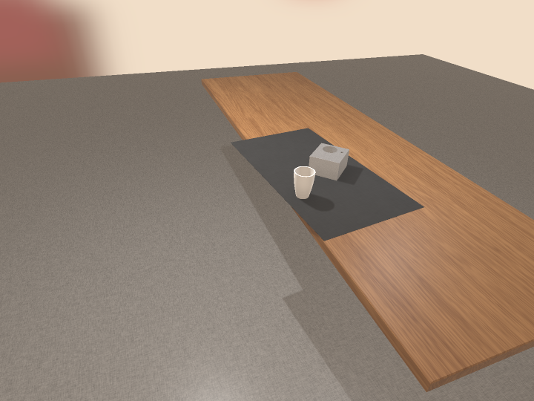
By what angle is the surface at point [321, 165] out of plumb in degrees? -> 0 deg
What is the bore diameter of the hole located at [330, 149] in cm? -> 4.7 cm
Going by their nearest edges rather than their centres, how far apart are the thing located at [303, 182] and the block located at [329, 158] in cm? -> 9.8 cm
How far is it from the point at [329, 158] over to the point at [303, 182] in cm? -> 16.8 cm
